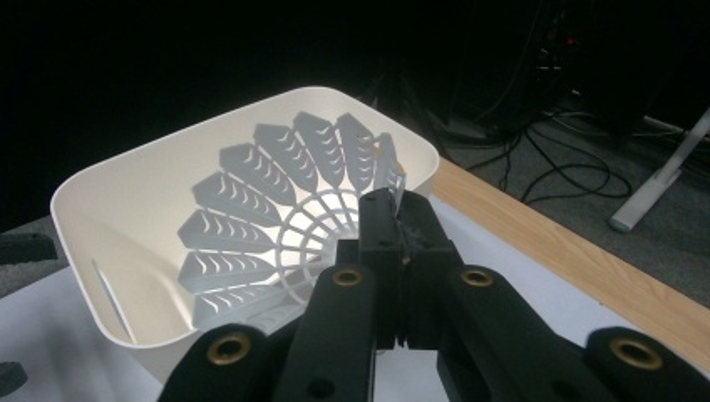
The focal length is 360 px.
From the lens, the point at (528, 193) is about 1.439 meters away.
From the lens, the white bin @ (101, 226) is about 0.298 meters away.
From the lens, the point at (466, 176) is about 0.541 meters away.
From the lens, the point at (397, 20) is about 1.359 meters away.
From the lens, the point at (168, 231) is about 0.357 meters away.
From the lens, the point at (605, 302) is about 0.389 meters away.
